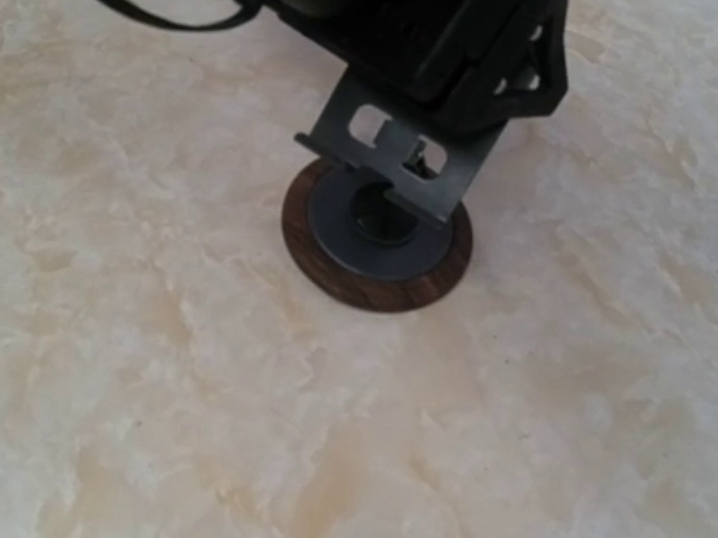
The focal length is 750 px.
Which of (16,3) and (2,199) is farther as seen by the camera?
(16,3)

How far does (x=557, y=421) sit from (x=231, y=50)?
0.991 feet

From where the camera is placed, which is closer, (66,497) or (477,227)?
(66,497)

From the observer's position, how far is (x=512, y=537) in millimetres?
276

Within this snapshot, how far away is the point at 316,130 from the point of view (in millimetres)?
284

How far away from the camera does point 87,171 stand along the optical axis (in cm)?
38.2

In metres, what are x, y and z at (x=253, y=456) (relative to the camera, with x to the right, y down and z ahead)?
(-0.042, 0.075, 0.289)

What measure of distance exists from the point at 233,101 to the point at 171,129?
0.136 ft

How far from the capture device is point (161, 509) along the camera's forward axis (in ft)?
0.892

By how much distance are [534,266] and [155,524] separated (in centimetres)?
21.4

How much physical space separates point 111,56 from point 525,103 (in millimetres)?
291

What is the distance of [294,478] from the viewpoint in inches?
11.22

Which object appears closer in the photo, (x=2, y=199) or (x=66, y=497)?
(x=66, y=497)

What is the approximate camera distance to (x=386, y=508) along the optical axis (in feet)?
0.920

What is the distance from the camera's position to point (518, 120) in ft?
1.431

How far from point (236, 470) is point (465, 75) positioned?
0.172 m

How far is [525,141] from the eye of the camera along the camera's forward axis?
42.5 cm

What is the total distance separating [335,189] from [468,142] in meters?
0.106

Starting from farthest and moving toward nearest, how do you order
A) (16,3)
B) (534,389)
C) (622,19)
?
(622,19) → (16,3) → (534,389)

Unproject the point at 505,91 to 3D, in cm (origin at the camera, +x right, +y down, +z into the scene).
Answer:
(5.3, -6.4, 26.2)

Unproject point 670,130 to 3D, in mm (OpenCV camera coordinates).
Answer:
(196, -87, 446)

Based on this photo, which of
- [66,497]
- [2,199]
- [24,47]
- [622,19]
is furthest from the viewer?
[622,19]

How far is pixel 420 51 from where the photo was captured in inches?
8.39
